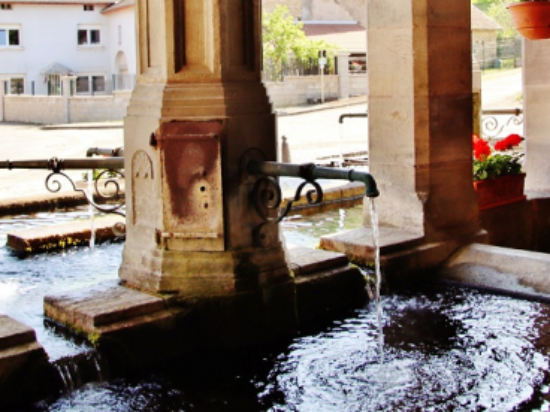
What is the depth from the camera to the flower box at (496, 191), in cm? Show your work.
Edge pixels: (476, 195), (524, 187)
Physical size across the line of sight ~ 31.9 cm
Apparent size = sqrt((524 - 476)**2 + (195 - 187)**2) = 49 px
Focal length ~ 790 px
Distance from the camera = focal length * physical size / apparent size = 790 * 31.9 / 49 = 514.3 cm
